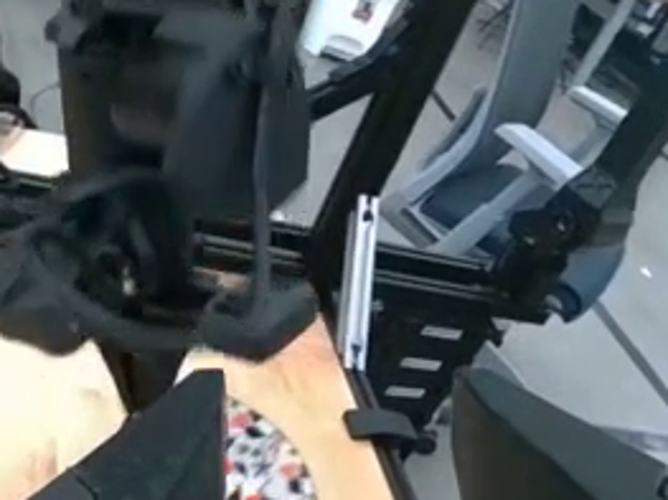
<question>For pixel 529,120 and pixel 339,402, how much farther from the camera is the first? Answer in centimeters.</question>
<answer>118.6 centimeters</answer>
<question>Taking depth into account, what's the distance between pixel 288,161 and pixel 529,120? Answer in centimeters.</question>
<answer>160.9 centimeters</answer>
<question>Not the pixel distance, the real one: how far is pixel 344,6 from pixel 156,488? Answer in centimeters.</question>
<answer>403.0 centimeters</answer>
